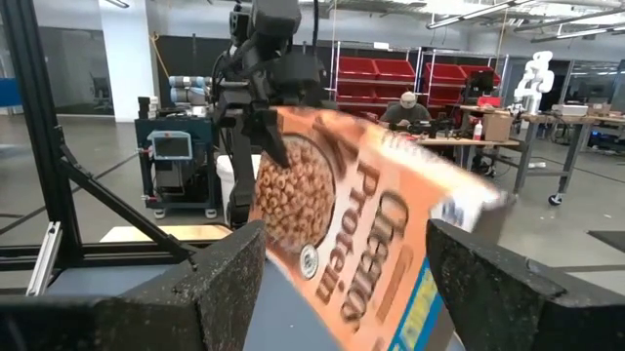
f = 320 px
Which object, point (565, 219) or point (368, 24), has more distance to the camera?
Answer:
point (368, 24)
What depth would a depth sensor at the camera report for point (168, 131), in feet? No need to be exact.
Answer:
8 feet
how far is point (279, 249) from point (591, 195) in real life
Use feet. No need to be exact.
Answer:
16 feet
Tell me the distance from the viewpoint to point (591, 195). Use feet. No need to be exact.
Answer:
12 feet
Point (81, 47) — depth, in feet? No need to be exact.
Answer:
14 feet
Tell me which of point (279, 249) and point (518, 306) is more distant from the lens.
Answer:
point (279, 249)
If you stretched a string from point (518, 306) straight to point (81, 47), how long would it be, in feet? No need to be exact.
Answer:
19 feet
